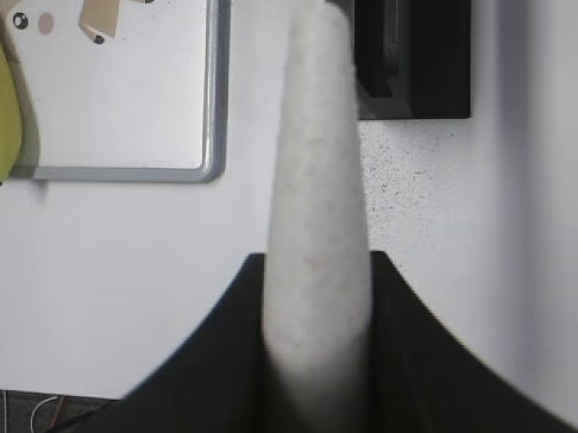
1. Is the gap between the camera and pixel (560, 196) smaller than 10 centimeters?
no
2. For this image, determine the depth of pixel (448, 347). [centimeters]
~8.3 centimeters
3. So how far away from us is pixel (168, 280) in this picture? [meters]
~0.338 meters
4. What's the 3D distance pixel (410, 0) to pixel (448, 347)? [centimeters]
~20.0 centimeters
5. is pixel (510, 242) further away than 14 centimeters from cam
yes
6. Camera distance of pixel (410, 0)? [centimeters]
~24.5 centimeters
